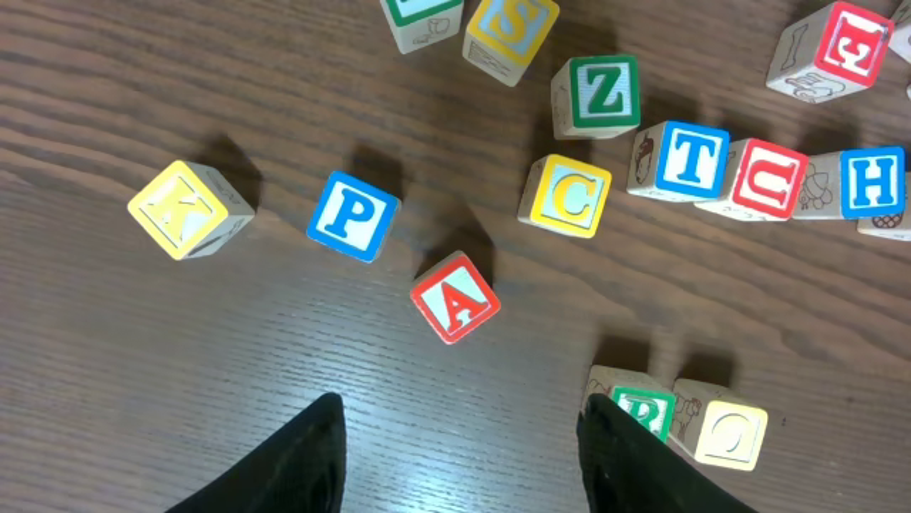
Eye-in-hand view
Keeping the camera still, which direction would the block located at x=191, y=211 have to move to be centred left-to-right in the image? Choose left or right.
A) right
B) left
A

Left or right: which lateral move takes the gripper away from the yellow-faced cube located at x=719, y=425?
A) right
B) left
B

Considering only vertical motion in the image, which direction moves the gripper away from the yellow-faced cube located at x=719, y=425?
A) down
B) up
B

